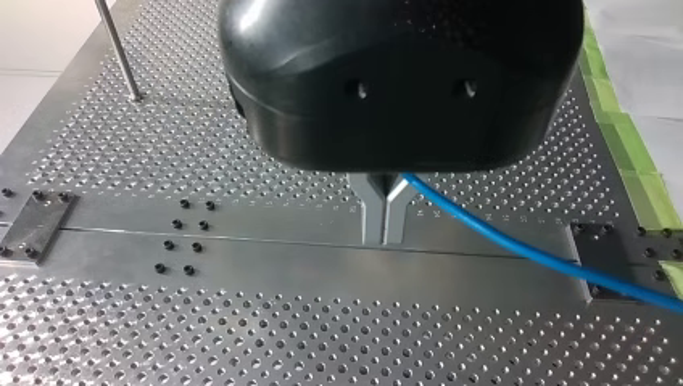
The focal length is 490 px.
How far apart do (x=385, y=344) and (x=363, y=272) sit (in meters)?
0.08

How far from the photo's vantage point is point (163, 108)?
0.69 meters

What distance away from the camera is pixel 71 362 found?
1.484ft

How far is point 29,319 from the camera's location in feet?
1.56

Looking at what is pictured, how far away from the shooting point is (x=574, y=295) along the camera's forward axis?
508 mm

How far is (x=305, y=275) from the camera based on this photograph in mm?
516

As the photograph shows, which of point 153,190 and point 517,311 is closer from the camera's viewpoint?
point 517,311

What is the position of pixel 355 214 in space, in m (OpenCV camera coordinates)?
(0.009, 0.008, 0.572)

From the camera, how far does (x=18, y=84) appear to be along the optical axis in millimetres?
1783

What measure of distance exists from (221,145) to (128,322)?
0.850 feet

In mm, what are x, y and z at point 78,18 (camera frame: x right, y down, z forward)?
(-895, -632, 1632)

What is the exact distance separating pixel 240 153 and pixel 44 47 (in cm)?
152.1

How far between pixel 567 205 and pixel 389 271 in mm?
240

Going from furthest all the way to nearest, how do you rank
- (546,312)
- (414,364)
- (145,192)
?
1. (145,192)
2. (546,312)
3. (414,364)

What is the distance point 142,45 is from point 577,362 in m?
0.76

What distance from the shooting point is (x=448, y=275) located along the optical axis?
520 millimetres

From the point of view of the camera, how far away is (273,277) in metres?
0.51

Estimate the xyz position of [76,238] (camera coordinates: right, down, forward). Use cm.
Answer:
(-29.7, 3.4, 54.0)

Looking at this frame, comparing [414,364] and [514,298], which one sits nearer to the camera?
[414,364]

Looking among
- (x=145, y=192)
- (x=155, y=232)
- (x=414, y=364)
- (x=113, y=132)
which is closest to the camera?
(x=414, y=364)

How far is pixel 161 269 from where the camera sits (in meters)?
0.51

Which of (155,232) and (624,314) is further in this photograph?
(155,232)

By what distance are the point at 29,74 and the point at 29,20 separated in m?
0.25
